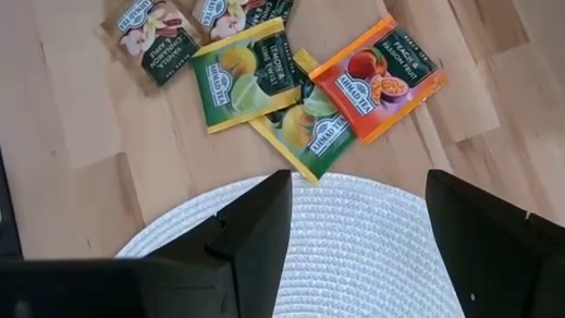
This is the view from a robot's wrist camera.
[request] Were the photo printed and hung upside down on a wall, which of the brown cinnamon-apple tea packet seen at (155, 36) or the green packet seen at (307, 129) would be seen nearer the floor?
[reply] the brown cinnamon-apple tea packet
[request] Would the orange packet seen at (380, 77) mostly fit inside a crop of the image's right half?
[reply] yes
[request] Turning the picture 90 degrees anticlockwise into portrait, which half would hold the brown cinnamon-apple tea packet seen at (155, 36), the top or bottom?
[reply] bottom
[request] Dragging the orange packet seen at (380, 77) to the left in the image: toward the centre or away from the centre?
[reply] toward the centre
